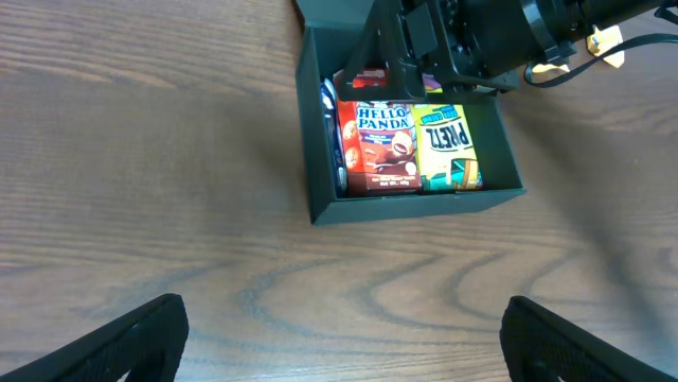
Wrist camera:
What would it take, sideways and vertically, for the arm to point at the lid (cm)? 1.7 left, 7.9 up
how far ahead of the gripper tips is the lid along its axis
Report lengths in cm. 32.1
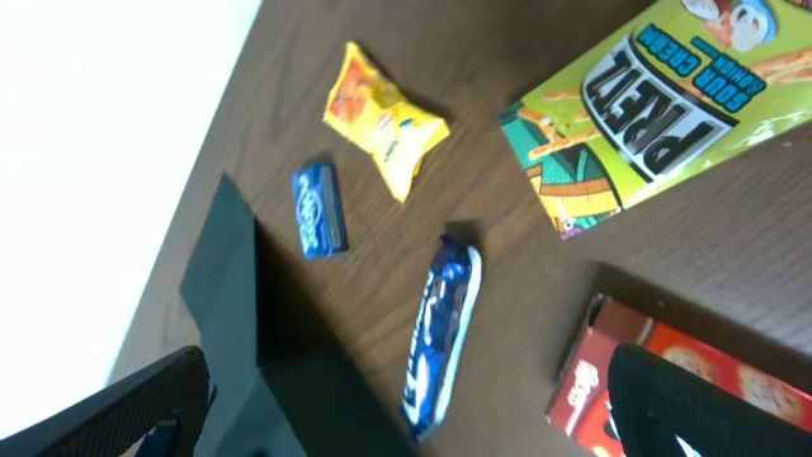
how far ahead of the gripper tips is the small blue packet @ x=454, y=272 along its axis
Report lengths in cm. 15.2
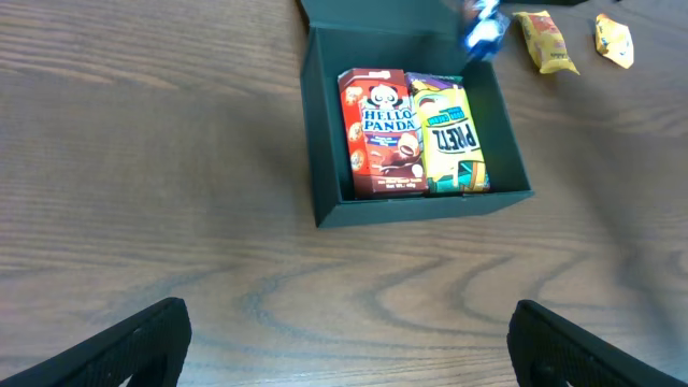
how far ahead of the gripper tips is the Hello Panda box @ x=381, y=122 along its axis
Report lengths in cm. 28.0
